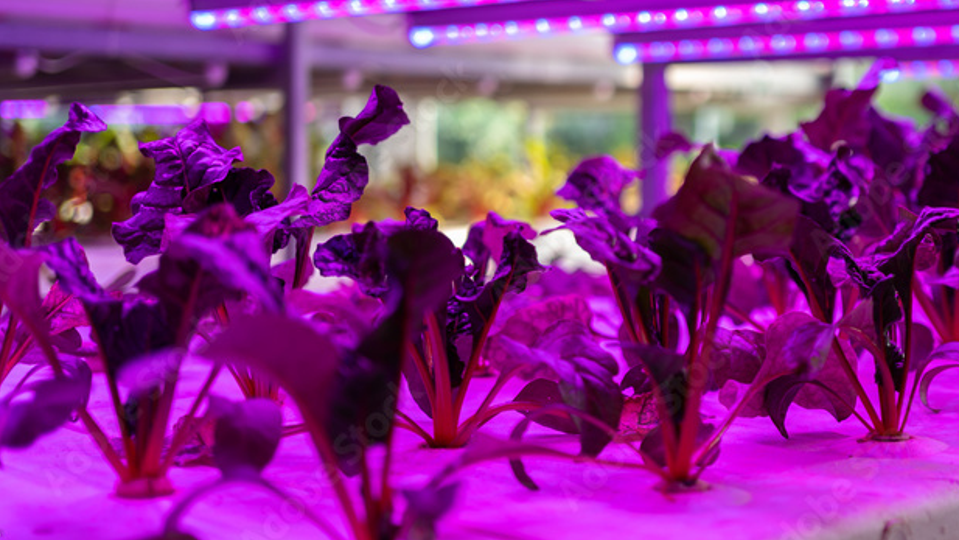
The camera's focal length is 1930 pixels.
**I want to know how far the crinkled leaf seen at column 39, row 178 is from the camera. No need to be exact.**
~5 ft.

